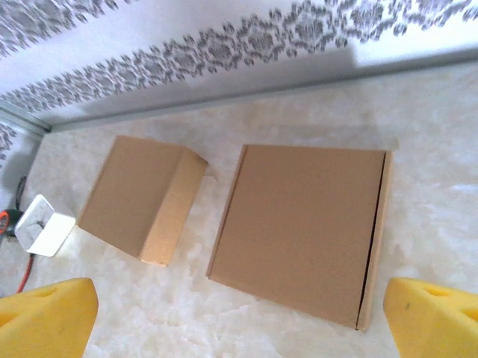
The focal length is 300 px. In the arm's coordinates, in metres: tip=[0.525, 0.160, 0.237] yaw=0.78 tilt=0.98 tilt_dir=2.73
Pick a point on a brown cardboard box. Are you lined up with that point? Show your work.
Brown cardboard box: at (299, 240)
Spot straight below the gripper: (344, 306)
Gap right in the image ≈ -0.031 m
Gap up in the image ≈ 0.056 m
Image right, in the arm's axes = (cos(yaw), sin(yaw)) = (cos(0.78), sin(0.78)) = (0.711, 0.703)
Image up, in the arm's axes = (-sin(yaw), cos(yaw)) = (-0.703, 0.711)
Move = gap right × image right + gap up × image up = -0.031 × (0.711, 0.703) + 0.056 × (-0.703, 0.711) = (-0.061, 0.018) m
New position = tip + move = (0.525, 0.160) + (-0.061, 0.018) = (0.464, 0.178) m
Length of the move = √((-0.061)² + 0.018²) = 0.064 m
Lined up (within 0.02 m)? 0.064 ≥ 0.02, so no
